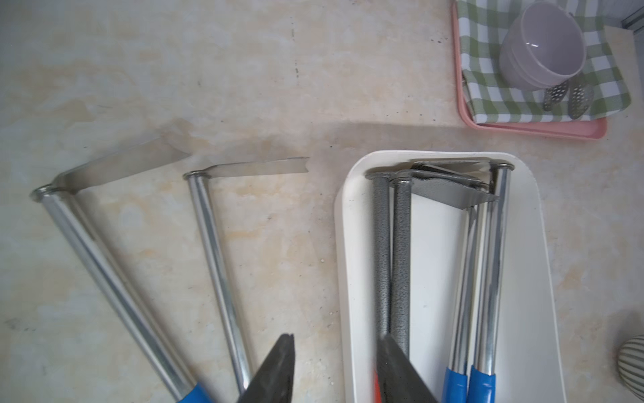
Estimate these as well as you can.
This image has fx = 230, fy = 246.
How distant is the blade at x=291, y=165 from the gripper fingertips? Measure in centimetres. About 23.0 centimetres straight-line.
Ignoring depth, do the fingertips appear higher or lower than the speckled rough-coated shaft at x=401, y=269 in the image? In the image, the fingertips appear lower than the speckled rough-coated shaft at x=401, y=269.
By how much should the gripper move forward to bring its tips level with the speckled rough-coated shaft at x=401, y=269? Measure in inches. Close to 5.3 inches.
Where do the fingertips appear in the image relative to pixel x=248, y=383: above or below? The fingertips appear above pixel x=248, y=383 in the image.
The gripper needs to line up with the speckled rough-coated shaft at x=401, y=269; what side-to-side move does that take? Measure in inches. Something like 3.2 inches right.
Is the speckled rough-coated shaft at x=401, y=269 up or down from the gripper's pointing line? Move down.
